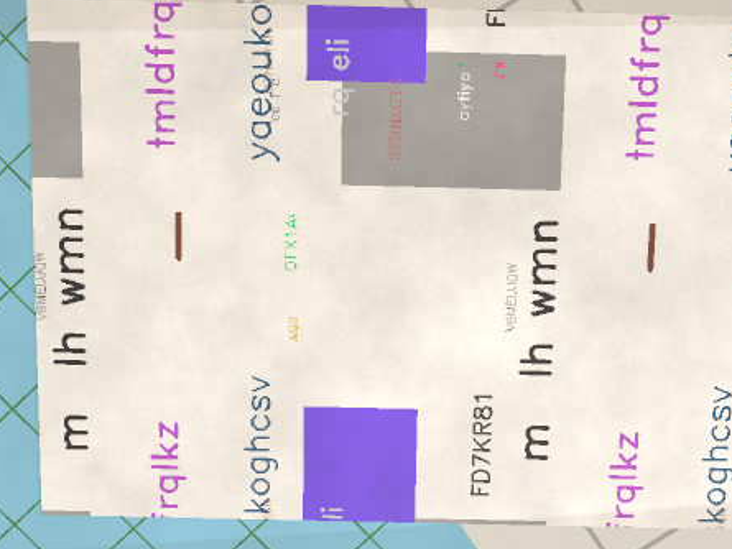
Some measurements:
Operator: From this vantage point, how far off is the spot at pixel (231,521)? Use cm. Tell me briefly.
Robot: Roughly 32.9 centimeters.
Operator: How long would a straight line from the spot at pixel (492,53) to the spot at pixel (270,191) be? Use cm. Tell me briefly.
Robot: approx 10.4 centimeters
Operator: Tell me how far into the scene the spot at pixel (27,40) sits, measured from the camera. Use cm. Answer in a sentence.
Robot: That's 31.7 centimeters.
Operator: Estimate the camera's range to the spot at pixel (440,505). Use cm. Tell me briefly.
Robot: 32.1 centimeters from the camera.
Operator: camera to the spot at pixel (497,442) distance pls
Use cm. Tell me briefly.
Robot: Somewhere near 31.6 centimeters.
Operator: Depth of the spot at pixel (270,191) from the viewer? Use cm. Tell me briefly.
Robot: Around 31.4 centimeters.
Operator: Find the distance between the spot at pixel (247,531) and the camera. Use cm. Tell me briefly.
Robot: 32.8 centimeters, roughly.
